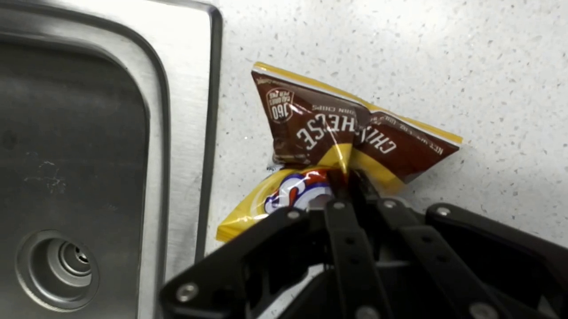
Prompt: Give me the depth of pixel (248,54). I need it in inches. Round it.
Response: 8

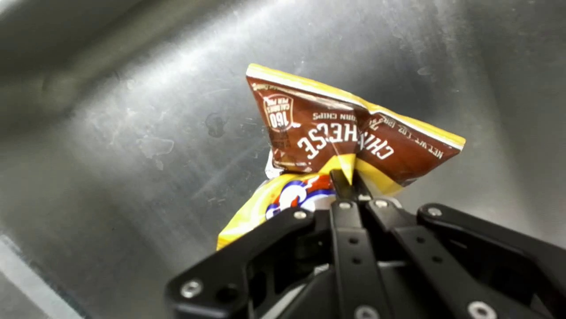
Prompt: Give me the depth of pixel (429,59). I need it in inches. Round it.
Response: 11

